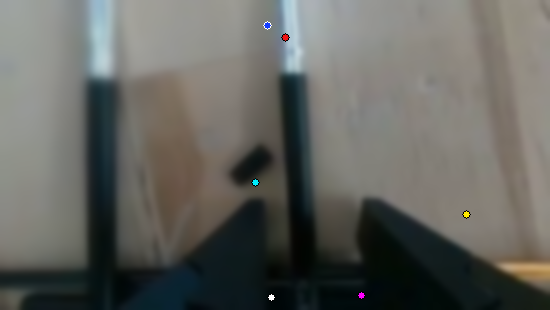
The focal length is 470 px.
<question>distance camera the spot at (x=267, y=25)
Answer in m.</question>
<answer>0.107</answer>
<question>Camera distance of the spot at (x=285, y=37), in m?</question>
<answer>0.104</answer>
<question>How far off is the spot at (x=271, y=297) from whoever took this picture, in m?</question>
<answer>0.109</answer>
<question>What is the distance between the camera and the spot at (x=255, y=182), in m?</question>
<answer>0.111</answer>
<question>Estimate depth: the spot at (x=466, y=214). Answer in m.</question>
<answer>0.108</answer>
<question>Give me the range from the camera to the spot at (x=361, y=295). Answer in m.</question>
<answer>0.108</answer>
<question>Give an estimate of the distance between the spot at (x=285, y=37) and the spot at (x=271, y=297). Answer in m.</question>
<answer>0.060</answer>
